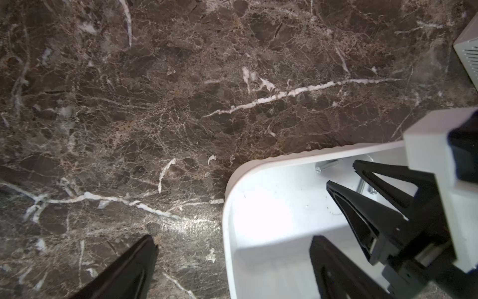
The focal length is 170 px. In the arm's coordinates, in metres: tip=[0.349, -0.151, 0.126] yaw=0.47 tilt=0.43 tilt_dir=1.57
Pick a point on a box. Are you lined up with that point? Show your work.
Box: at (271, 220)
Spot straight below the gripper: (222, 208)
Error right in the image ≈ 0.075 m
Error up in the image ≈ -0.049 m
Image right, in the arm's axes = (cos(yaw), sin(yaw)) = (cos(0.47), sin(0.47)) = (0.892, 0.453)
Image up, in the arm's axes = (-sin(yaw), cos(yaw)) = (-0.453, 0.892)
Move = error right × image right + error up × image up = 0.075 × (0.892, 0.453) + (-0.049) × (-0.453, 0.892) = (0.089, -0.010) m
New position = tip + move = (0.349, -0.151) + (0.089, -0.010) = (0.438, -0.161) m
Distance to move = √(0.089² + (-0.010)²) = 0.090 m
Lined up (within 0.02 m)? 0.090 ≥ 0.02, so no
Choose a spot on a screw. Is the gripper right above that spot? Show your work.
Screw: at (326, 165)
Spot straight below the gripper: (222, 208)
Error right in the image ≈ 0.151 m
Error up in the image ≈ 0.017 m
Image right, in the arm's axes = (cos(yaw), sin(yaw)) = (cos(0.47), sin(0.47)) = (0.892, 0.453)
Image up, in the arm's axes = (-sin(yaw), cos(yaw)) = (-0.453, 0.892)
Move = error right × image right + error up × image up = 0.151 × (0.892, 0.453) + 0.017 × (-0.453, 0.892) = (0.127, 0.084) m
New position = tip + move = (0.349, -0.151) + (0.127, 0.084) = (0.476, -0.067) m
Distance to move = √(0.127² + 0.084²) = 0.152 m
Lined up (within 0.02 m)? 0.152 ≥ 0.02, so no
